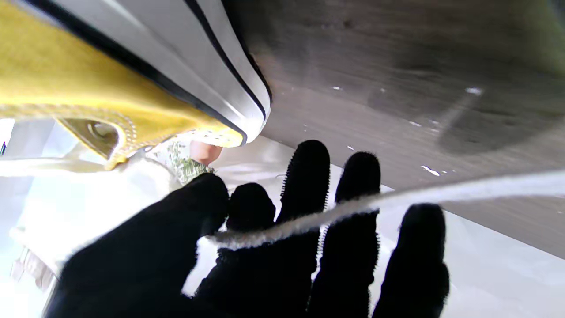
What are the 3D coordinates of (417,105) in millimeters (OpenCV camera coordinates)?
(55, -25, 92)

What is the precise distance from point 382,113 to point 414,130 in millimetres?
19

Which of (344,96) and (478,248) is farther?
(478,248)

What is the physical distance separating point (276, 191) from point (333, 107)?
312 mm

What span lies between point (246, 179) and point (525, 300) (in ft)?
1.433

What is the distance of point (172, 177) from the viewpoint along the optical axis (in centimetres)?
51.3

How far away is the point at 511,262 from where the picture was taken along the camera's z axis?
1.010ft

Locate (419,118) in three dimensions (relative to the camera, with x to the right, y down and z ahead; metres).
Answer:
(0.063, -0.023, 0.103)

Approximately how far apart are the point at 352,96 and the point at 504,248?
361 millimetres

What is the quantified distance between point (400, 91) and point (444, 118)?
21 millimetres

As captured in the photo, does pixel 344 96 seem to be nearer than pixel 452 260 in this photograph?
Yes

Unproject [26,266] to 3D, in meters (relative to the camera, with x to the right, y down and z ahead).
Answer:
(-0.603, 0.231, 0.574)

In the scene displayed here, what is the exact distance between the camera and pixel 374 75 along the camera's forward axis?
0.279 feet

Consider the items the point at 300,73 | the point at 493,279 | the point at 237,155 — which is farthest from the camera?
the point at 237,155

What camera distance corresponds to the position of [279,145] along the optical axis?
45.2 centimetres

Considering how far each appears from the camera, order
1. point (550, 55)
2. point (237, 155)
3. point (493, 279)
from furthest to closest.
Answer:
point (237, 155), point (493, 279), point (550, 55)

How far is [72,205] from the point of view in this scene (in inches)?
22.95

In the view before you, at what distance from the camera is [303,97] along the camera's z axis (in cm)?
15.3

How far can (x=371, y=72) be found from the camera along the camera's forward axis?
0.276 feet

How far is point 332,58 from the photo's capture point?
8.8cm

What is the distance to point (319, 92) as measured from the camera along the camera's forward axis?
13.0 centimetres

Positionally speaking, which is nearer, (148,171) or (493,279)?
(493,279)

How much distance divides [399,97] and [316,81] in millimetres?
40
